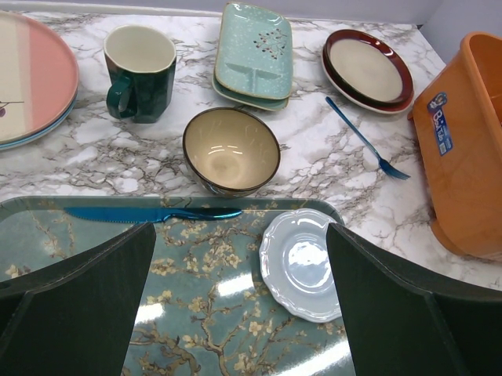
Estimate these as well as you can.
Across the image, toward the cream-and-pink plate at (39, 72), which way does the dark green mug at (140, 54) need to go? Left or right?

left

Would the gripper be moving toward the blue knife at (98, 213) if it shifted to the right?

no

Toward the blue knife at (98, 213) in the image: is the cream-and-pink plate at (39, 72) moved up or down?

down

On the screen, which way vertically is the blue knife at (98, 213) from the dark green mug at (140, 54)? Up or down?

down

